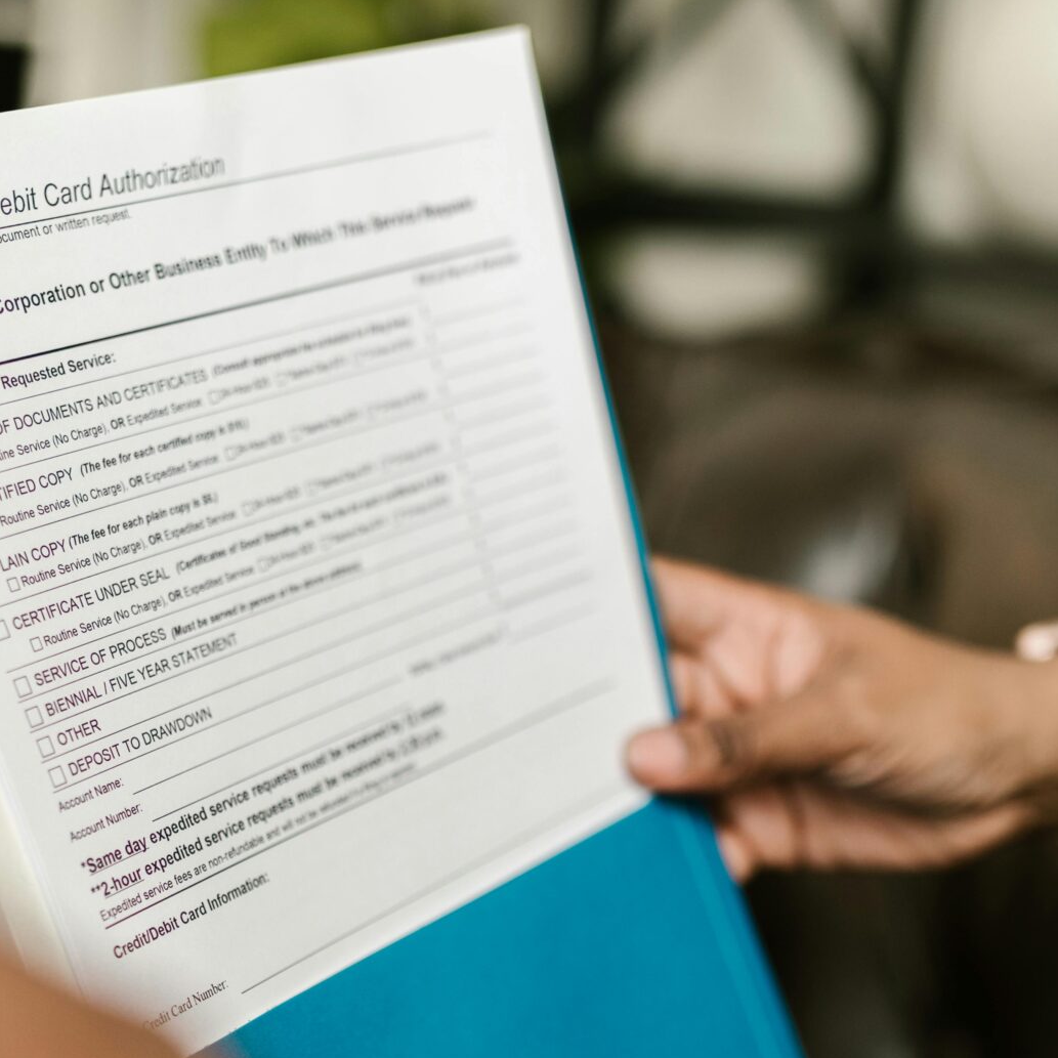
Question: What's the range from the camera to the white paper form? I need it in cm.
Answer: 49.2

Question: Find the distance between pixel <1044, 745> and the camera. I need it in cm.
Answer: 64.4

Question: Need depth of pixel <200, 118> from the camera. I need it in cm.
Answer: 48.7

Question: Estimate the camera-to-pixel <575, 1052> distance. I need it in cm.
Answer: 55.0

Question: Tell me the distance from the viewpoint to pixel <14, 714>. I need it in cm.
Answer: 45.2

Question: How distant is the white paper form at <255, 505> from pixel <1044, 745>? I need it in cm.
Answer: 26.6

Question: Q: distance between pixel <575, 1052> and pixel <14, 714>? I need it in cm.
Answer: 17.2

